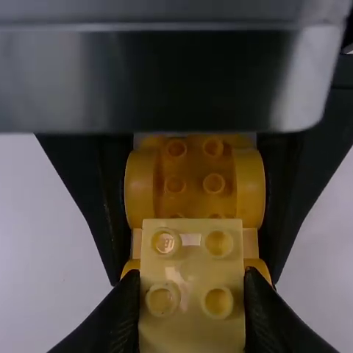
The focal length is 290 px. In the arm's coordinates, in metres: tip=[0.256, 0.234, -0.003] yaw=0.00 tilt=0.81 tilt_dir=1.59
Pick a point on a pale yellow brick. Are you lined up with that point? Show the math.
Pale yellow brick: at (192, 293)
Going straight down, the gripper lands at: (191, 285)
Gap right in the picture ≈ 0.001 m
Gap up in the picture ≈ -0.003 m
Picture right, in the arm's axes = (cos(yaw), sin(yaw)) = (cos(0.00), sin(0.00)) = (1.000, 0.000)
Picture up, in the arm's axes = (-sin(yaw), cos(yaw)) = (0.000, 1.000)
Move = gap right × picture right + gap up × picture up = 0.001 × (1.000, 0.000) + (-0.003) × (0.000, 1.000) = (0.001, -0.003) m
Goal = tip + move = (0.256, 0.234) + (0.001, -0.003) = (0.257, 0.231) m
Distance to move = √(0.001² + (-0.003)²) = 0.003 m
Lined up (within 0.02 m)? 0.003 < 0.02, so yes
